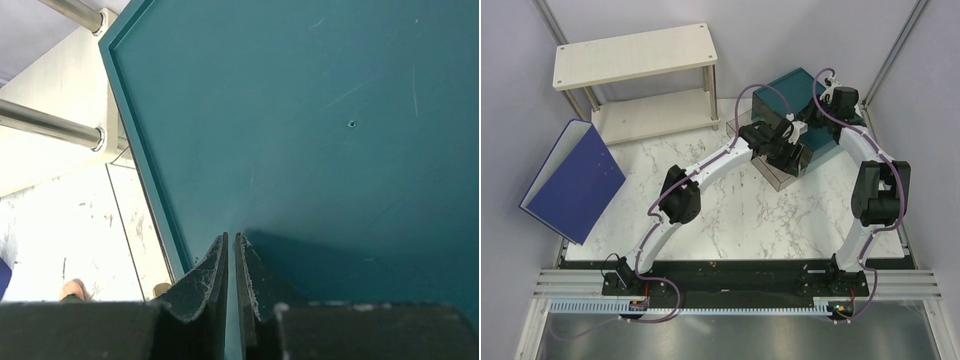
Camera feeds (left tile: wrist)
Which direction and how far sideways to align the fingertips with the peach-pink round compact @ x=74, y=287? -> Something like 23.9 cm left.
Determine if the end effector, advanced 30 cm along its pointing direction, would still be short of the peach-pink round compact @ x=74, y=287. Write 1 for yes and 0 for no. -> 0
